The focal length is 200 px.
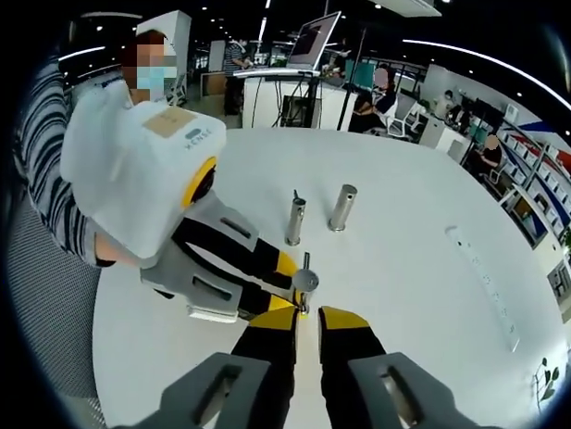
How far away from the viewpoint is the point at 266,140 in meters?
0.453

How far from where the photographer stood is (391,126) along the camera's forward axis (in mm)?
2033

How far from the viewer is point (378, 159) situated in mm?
450

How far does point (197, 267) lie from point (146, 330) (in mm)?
124

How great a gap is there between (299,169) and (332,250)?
0.616 ft

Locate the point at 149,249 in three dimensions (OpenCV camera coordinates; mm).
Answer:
(-59, 14, 69)

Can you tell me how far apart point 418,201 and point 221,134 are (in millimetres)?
398

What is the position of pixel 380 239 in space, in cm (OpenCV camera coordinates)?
(13.4, 3.5, 25.2)

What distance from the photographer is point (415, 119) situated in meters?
2.622

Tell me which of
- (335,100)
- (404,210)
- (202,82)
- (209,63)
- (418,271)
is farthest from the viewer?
(202,82)

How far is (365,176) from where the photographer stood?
1.229ft

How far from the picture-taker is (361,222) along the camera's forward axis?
0.893 ft

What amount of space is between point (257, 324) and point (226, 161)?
0.337 meters

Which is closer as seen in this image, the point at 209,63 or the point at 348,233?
the point at 348,233

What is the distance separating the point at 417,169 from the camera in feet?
1.522

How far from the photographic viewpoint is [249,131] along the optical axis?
0.496 m

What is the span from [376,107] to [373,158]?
2.045 m

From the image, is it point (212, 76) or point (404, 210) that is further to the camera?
point (212, 76)

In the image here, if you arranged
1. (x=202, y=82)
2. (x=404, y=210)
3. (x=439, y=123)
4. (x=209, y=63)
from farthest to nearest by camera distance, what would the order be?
(x=202, y=82)
(x=209, y=63)
(x=439, y=123)
(x=404, y=210)

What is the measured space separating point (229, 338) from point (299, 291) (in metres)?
0.088

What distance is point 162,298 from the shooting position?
16.3cm

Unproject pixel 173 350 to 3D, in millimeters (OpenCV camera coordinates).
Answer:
(-108, 124, 127)

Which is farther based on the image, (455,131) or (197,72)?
(197,72)
